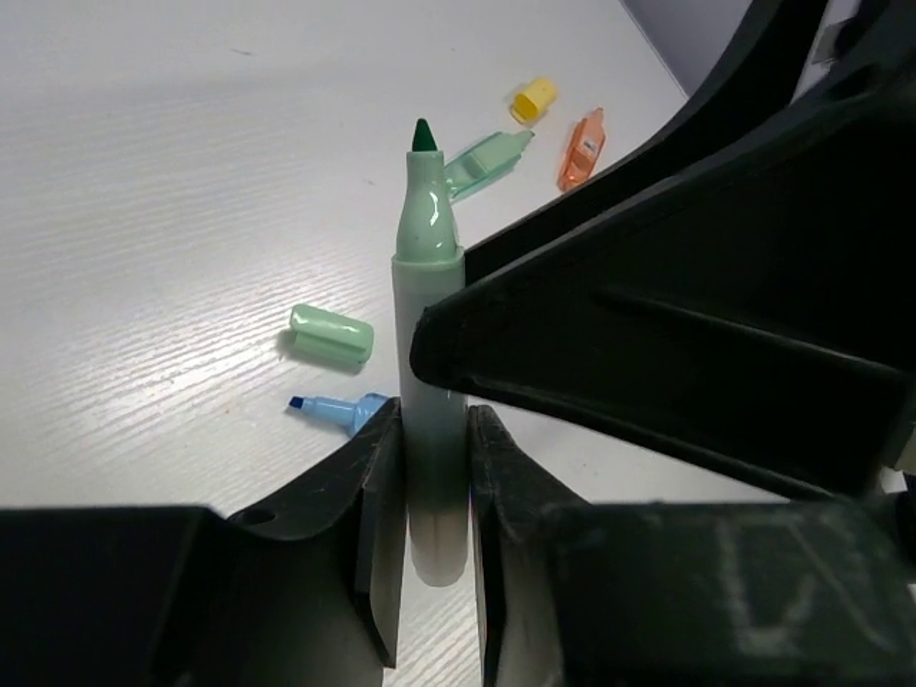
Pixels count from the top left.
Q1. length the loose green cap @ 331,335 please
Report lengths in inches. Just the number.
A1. 1.7

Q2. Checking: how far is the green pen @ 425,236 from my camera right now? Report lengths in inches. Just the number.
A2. 4.2

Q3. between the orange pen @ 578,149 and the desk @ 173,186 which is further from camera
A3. orange pen

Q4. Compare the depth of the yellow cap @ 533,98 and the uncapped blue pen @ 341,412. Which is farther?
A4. yellow cap

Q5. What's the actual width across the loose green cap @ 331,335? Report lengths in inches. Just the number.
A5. 1.0

